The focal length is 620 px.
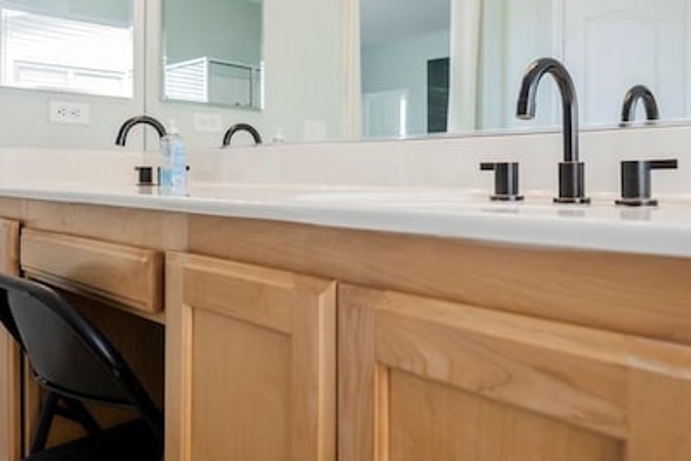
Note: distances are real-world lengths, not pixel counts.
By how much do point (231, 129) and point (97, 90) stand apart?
1.73 feet

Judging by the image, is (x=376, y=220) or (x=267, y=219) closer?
(x=376, y=220)

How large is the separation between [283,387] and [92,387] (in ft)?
1.36

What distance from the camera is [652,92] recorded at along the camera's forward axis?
99 cm

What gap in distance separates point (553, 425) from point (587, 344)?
8cm

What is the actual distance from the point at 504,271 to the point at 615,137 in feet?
1.81

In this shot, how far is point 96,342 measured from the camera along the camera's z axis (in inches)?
37.3

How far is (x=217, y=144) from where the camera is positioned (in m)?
2.10

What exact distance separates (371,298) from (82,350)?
1.75 feet

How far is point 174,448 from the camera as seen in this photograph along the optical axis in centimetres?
97

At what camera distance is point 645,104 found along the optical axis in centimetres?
99

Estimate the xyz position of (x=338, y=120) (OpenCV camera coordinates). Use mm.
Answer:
(-16, -294, 1632)

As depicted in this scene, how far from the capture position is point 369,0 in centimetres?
158

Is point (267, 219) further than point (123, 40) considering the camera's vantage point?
No

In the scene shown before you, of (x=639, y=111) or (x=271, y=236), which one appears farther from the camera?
(x=639, y=111)

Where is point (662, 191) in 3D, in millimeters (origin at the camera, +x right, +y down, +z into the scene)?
(501, -60, 925)

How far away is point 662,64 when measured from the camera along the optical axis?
99 cm

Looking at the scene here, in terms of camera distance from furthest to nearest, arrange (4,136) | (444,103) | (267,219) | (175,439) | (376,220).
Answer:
(4,136), (444,103), (175,439), (267,219), (376,220)

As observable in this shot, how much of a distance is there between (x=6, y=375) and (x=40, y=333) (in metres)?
0.52

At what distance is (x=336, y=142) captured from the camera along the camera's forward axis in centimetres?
157

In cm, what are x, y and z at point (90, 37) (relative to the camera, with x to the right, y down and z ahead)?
(-85, -66, 214)

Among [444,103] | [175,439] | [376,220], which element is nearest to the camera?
[376,220]

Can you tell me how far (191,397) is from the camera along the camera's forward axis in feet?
3.13
